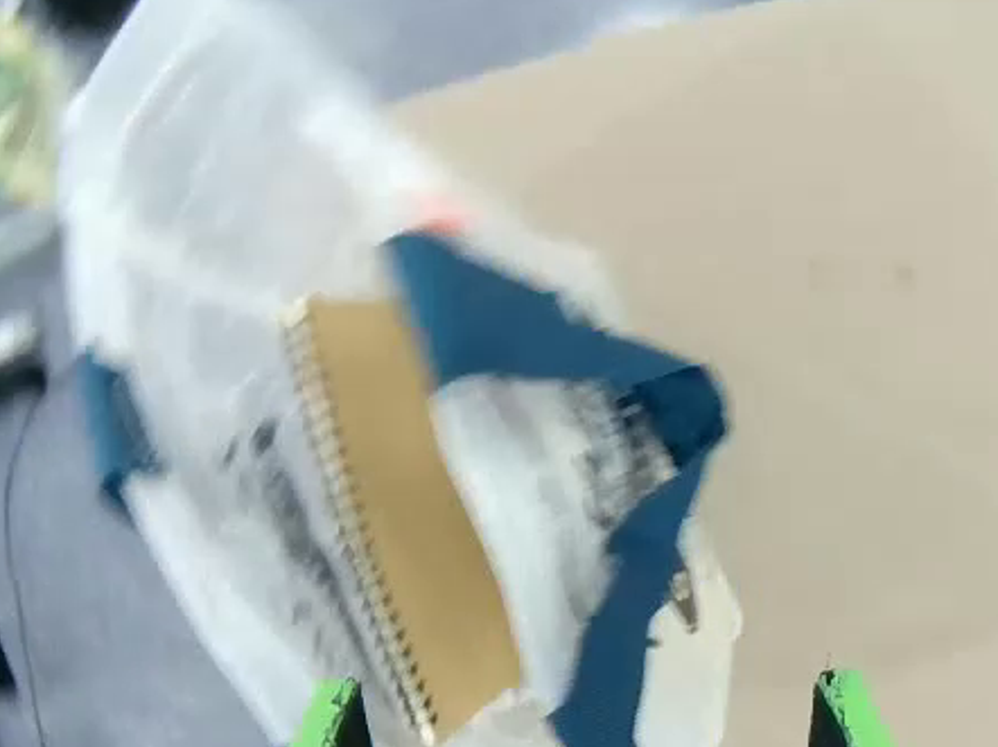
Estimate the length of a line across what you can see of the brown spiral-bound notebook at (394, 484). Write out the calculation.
True size ≈ 20.7 cm
Edges: (341, 300), (464, 721)
Size in the image = sqrt((464 - 341)^2 + (721 - 300)^2) = 439 px
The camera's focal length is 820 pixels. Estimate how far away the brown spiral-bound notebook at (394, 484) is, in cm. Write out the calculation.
Distance from the camera = focal length * true size / size in the image = 820 * 20.7 / 439 = 38.7 cm
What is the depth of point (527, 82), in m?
0.472
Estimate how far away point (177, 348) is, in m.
0.279
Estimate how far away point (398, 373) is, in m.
0.397
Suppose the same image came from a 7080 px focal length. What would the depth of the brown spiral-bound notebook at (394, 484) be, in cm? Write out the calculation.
Distance from the camera = focal length * true size / size in the image = 7080 * 20.7 / 439 = 333.8 cm
